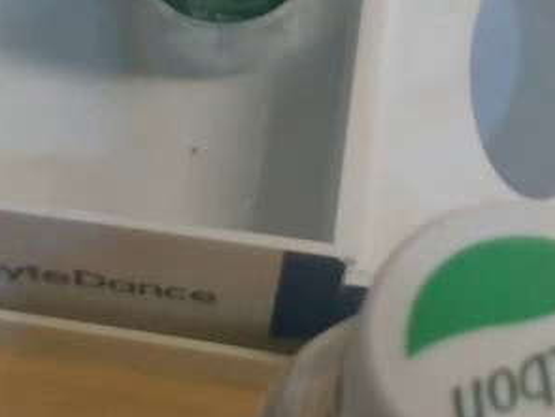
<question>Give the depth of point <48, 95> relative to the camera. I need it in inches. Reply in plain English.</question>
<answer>The camera is separated from point <48, 95> by 16.0 inches.</answer>
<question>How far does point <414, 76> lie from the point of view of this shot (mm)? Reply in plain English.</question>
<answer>From the lens, point <414, 76> is about 341 millimeters away.</answer>
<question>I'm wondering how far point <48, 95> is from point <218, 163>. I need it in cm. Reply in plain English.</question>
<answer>The direct distance between point <218, 163> and point <48, 95> works out to 6.6 centimeters.</answer>
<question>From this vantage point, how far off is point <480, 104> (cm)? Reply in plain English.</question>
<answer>The estimated depth of point <480, 104> from the camera is 33.9 centimeters.</answer>
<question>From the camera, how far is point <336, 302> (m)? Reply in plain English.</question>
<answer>Relative to the camera, point <336, 302> sits at a depth of 0.325 meters.</answer>
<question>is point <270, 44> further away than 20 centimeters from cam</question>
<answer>Yes</answer>
